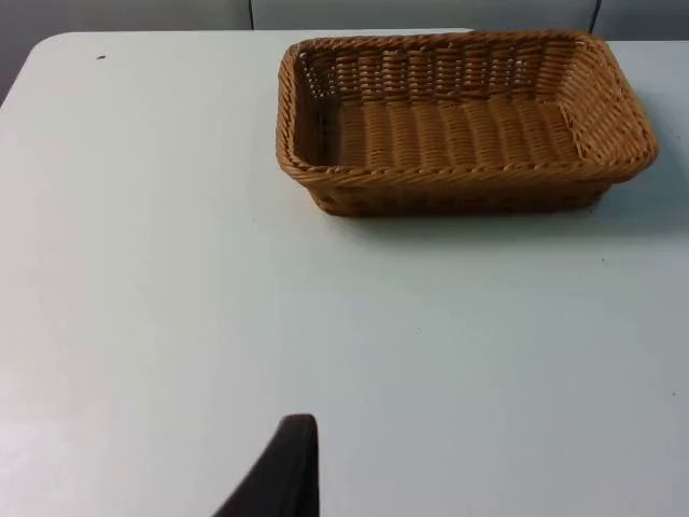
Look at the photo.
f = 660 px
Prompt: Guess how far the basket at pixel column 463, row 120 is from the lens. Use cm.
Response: 63.7cm.

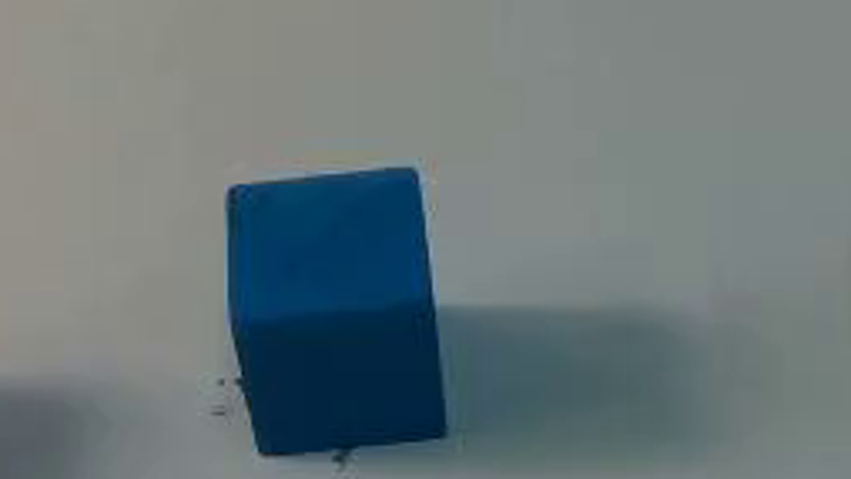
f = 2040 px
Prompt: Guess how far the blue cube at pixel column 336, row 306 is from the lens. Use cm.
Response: 48.5cm.

